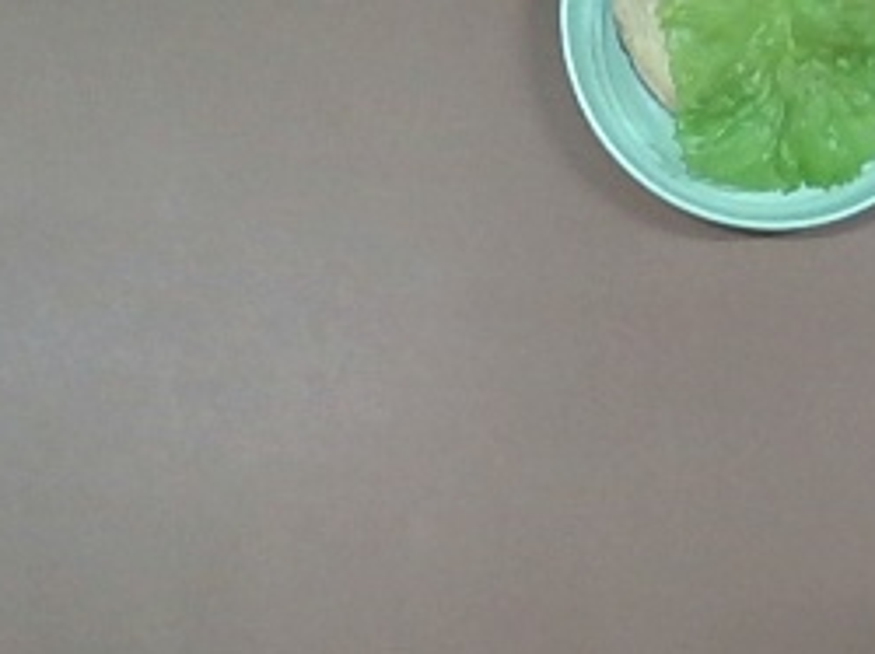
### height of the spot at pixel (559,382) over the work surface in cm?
Its height is 0.0 centimeters.

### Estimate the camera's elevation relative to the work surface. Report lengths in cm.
It's 65.9 centimeters up.

